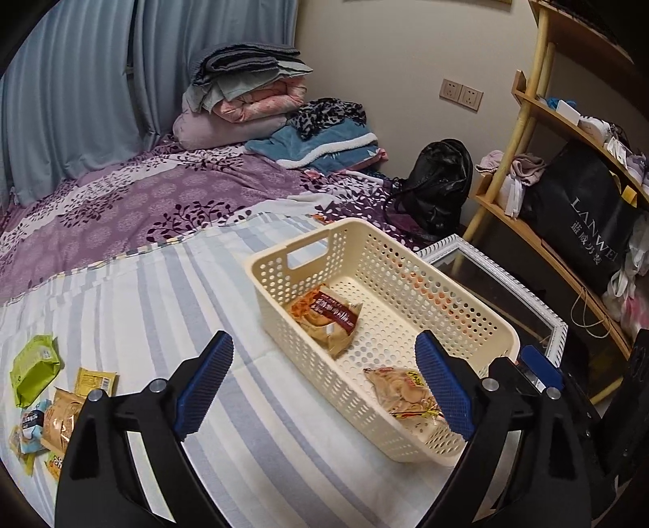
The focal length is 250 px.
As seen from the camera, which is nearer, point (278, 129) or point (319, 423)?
point (319, 423)

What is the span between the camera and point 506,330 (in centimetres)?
23.0

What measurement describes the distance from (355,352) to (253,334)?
13.4cm

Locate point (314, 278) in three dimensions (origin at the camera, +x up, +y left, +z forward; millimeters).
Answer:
(-18, 10, 358)

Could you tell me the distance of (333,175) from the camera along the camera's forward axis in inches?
38.17

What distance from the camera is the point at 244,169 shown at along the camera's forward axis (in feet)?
2.796

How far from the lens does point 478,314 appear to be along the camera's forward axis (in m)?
0.261

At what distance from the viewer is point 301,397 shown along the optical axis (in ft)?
0.832

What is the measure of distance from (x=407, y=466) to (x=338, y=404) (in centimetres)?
11.2

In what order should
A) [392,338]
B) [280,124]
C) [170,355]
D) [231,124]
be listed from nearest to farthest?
1. [170,355]
2. [392,338]
3. [231,124]
4. [280,124]

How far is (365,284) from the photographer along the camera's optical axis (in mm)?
389

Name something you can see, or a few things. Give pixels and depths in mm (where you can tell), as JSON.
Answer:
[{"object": "small yellow packet", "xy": [95, 381]}, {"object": "basket", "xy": [478, 312], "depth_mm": 260}, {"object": "black bag", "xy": [440, 182], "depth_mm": 675}, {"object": "wooden shelf", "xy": [517, 224], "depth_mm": 480}, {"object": "green pack", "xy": [34, 367]}, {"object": "striped bed sheet", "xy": [134, 308], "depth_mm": 308}]

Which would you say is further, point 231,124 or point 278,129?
point 278,129

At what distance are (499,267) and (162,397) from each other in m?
0.670

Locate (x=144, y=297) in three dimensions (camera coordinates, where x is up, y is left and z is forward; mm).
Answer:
(-51, 289, 329)

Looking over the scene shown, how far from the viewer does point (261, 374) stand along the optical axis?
26.7cm

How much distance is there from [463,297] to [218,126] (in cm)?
116.3

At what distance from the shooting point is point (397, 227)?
2.427ft
